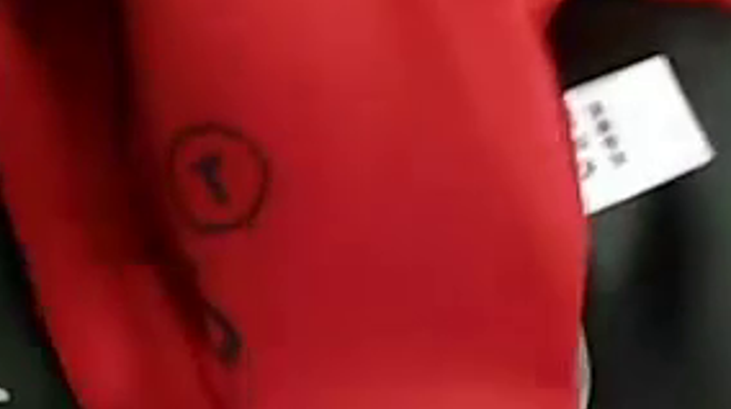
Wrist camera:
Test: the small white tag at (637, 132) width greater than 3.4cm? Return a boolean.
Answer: False
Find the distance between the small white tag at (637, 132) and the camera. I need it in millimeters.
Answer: 141mm or so.
